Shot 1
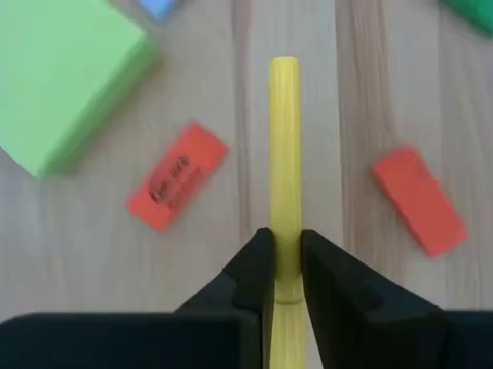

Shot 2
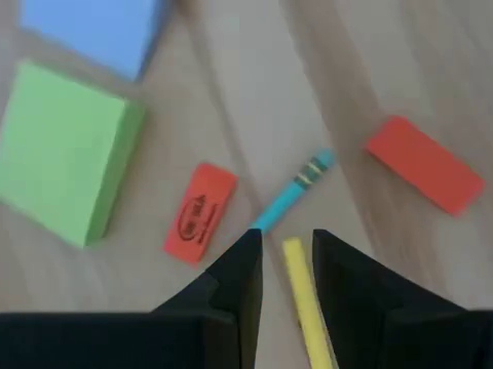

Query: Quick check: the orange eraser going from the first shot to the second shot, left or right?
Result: left
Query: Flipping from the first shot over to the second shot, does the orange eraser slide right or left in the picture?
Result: left
